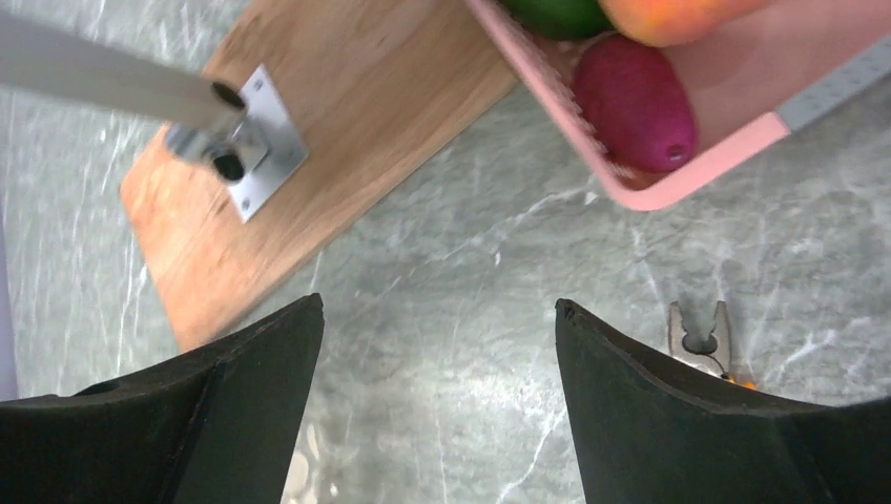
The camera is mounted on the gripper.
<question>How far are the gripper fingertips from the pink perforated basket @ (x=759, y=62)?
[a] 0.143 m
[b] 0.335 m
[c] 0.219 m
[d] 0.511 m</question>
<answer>c</answer>
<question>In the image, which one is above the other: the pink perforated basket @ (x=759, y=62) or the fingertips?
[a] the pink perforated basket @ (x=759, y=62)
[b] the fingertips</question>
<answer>a</answer>
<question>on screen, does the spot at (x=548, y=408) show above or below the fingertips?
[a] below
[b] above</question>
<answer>a</answer>
